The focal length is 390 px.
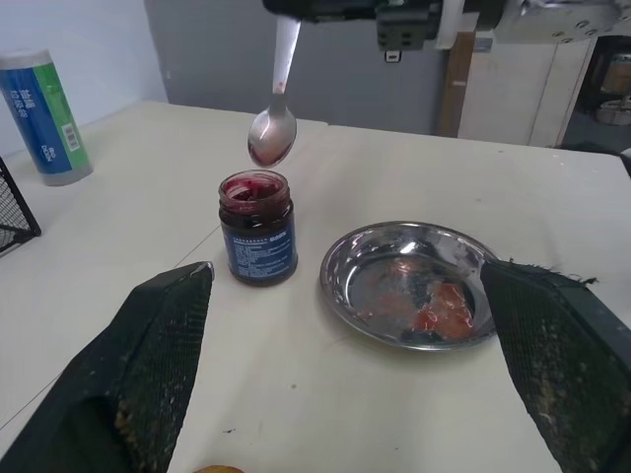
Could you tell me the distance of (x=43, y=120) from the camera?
431 millimetres

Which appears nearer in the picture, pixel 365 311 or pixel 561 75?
pixel 365 311

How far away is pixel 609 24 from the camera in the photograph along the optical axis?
210 mm

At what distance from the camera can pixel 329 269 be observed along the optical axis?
0.29m

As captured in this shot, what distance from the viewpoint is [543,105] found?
838 mm

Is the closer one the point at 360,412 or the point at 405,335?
the point at 360,412

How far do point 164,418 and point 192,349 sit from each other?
0.056ft

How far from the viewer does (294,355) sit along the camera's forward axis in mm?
257

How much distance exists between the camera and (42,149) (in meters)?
0.44

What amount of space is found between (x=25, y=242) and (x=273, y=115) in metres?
0.30

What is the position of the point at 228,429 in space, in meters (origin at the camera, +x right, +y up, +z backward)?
(-0.048, -0.106, -0.218)

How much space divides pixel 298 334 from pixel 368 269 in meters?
0.08

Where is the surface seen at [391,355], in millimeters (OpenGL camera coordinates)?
(50, -74, -253)

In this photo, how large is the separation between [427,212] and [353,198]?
7.9 centimetres

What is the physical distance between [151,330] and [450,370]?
0.22 meters

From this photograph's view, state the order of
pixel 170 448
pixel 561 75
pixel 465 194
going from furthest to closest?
pixel 561 75
pixel 465 194
pixel 170 448

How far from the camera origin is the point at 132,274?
33.0 centimetres

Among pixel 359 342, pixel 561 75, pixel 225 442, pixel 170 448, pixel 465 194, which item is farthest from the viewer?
pixel 561 75

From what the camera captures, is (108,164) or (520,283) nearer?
(520,283)

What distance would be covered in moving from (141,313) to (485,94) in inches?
38.66

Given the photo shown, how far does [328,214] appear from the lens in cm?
39.6

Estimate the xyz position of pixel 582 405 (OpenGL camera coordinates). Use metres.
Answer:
(0.045, -0.028, -0.065)

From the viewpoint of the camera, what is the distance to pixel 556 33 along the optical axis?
217 mm
